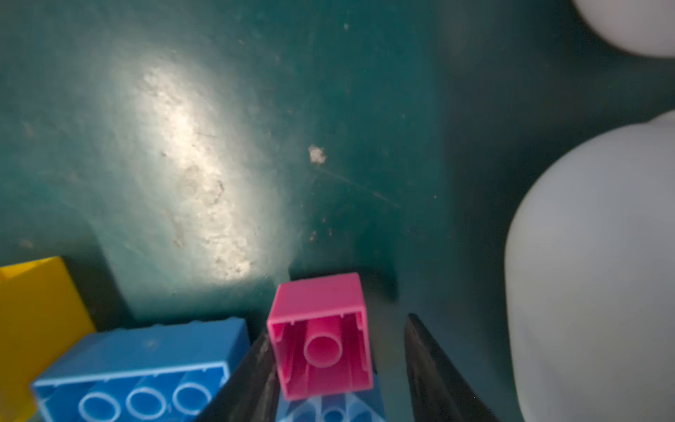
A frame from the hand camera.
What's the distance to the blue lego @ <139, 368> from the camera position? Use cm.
8.0 cm.

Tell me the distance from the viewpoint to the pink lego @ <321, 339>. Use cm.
8.6 cm.

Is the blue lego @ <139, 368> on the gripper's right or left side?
Left.

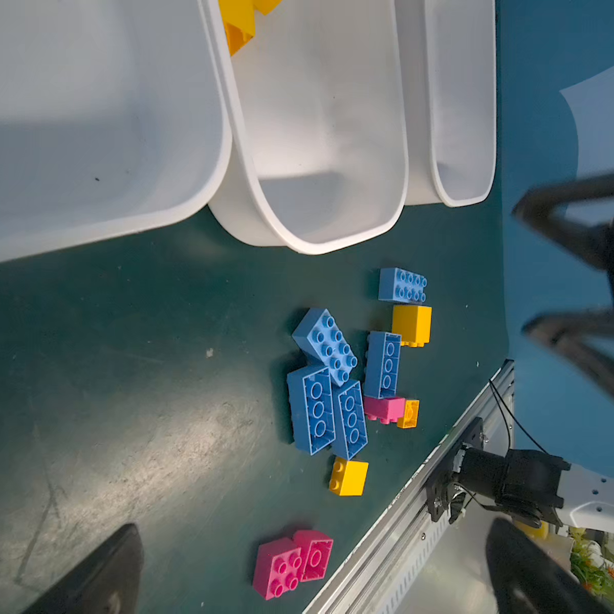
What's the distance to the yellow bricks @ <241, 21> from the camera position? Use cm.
18.8 cm.

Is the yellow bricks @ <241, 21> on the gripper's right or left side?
Left.

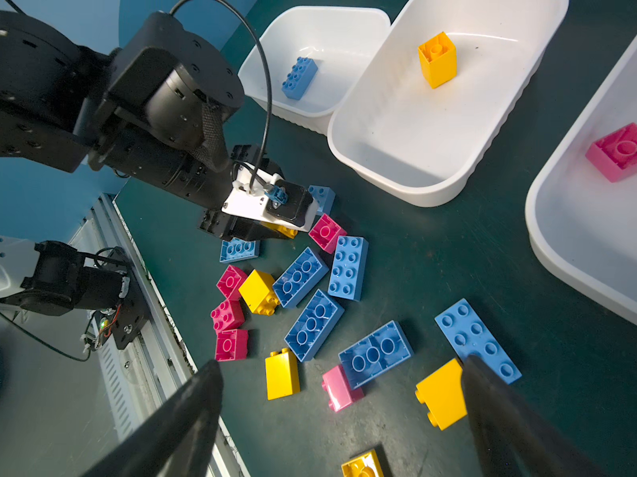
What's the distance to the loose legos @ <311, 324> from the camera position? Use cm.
29.1 cm.

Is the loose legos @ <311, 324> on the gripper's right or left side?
Left.

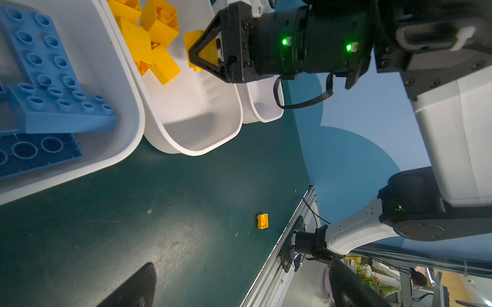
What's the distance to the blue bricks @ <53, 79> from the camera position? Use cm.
15.3 cm.

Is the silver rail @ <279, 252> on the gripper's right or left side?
Right.

